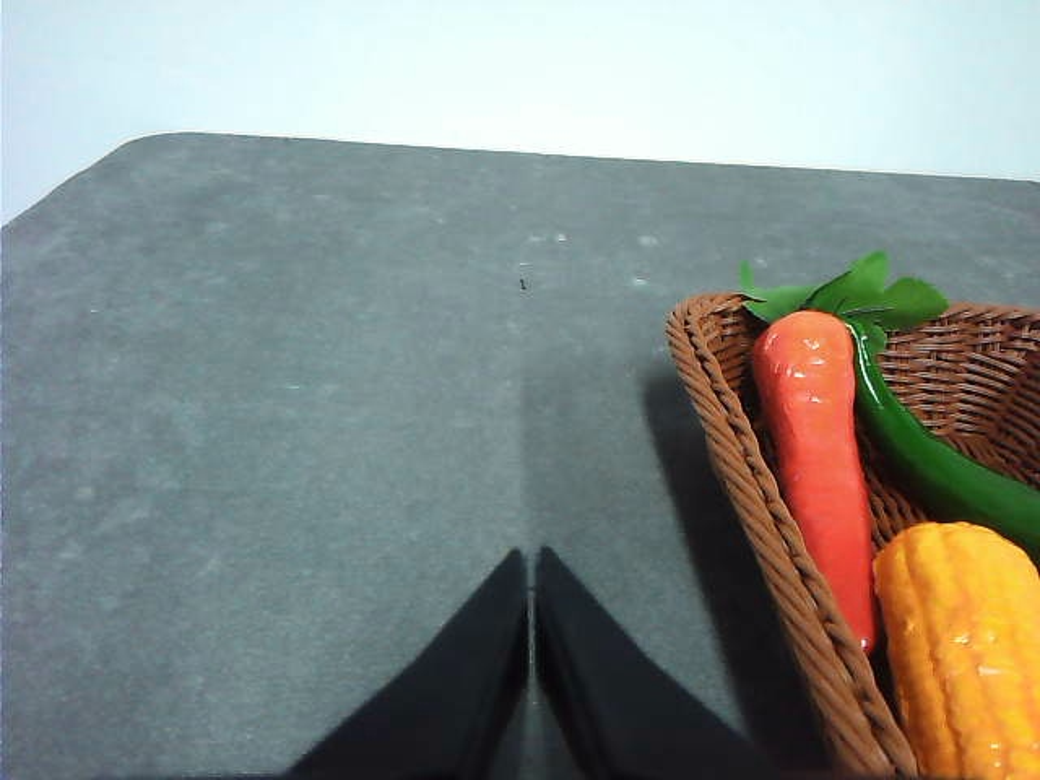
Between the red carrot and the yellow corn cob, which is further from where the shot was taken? the red carrot
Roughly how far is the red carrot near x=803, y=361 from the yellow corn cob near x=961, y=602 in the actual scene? 11 centimetres
